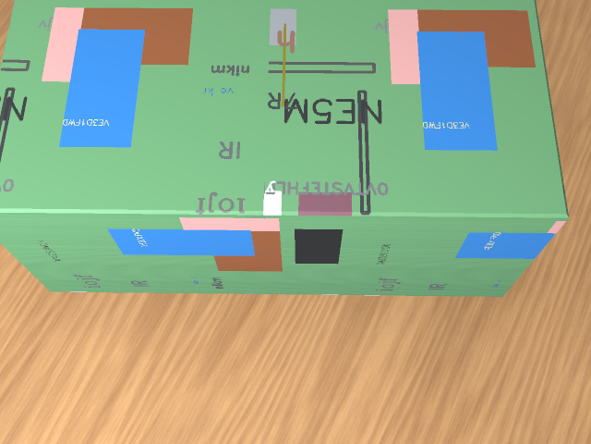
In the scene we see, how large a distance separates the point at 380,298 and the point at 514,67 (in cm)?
9.0

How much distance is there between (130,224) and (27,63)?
0.058 metres

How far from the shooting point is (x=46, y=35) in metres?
0.210

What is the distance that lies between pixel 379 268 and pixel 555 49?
0.440ft

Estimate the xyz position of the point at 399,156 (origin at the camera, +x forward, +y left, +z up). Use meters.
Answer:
(0.193, -0.028, 0.018)

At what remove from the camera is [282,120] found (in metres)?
0.198

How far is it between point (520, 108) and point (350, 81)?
48 mm

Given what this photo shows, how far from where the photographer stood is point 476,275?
0.228m

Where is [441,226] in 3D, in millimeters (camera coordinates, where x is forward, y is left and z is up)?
(193, -39, -1)

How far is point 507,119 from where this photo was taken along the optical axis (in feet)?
0.649

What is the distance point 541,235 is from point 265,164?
7.9 centimetres

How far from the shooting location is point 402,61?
206 millimetres

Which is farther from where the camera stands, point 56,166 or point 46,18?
point 46,18

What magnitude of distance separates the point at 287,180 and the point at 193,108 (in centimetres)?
3.5

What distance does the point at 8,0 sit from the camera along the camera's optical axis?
11.93 inches

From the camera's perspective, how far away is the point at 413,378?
238 millimetres

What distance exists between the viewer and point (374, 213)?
18.7cm

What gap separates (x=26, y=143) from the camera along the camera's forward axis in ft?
0.642

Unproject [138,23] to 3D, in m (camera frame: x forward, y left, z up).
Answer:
(0.212, 0.047, 0.059)
